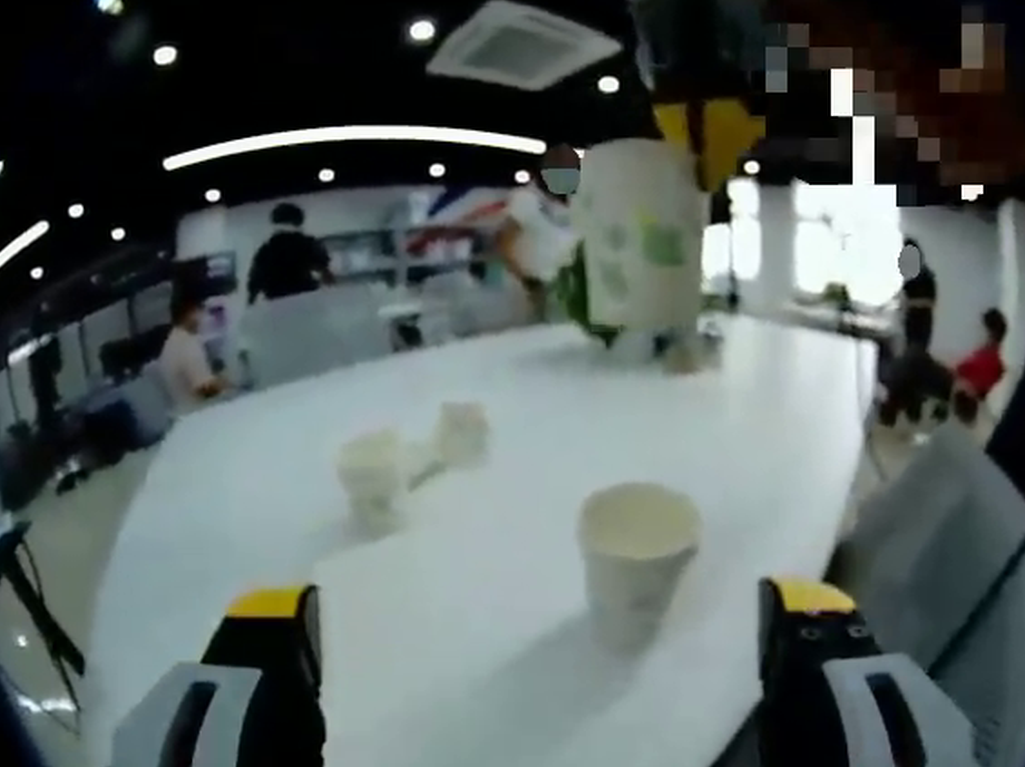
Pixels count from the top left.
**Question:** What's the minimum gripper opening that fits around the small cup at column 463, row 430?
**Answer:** 63 millimetres

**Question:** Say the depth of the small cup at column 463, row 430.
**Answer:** 448 millimetres

